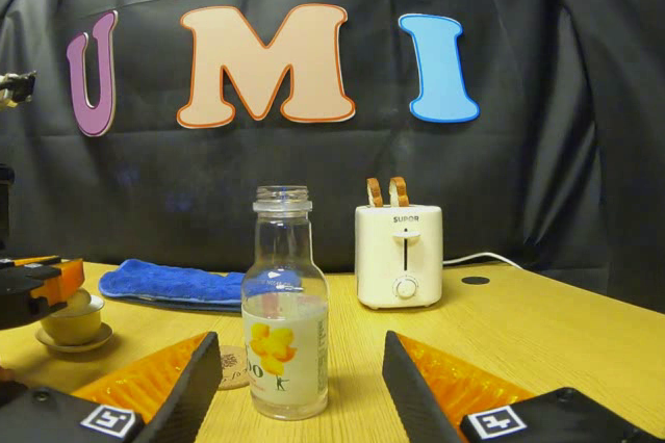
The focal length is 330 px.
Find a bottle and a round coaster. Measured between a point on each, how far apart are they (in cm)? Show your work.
Bottle: pixel (286, 300), depth ≈ 19.5 cm
Round coaster: pixel (230, 352), depth ≈ 32.3 cm
Gap across the image ≈ 14.4 cm
Depth gap = 32.3 - 19.5 = 12.8 cm
Total distance = √(gap across the image² + depth gap²) = √(14.4² + 12.8²) = 19.3 cm
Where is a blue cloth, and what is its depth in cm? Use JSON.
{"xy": [170, 287], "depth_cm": 45.1}
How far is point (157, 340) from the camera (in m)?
0.34
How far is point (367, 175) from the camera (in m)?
0.65
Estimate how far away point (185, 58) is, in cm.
63.0
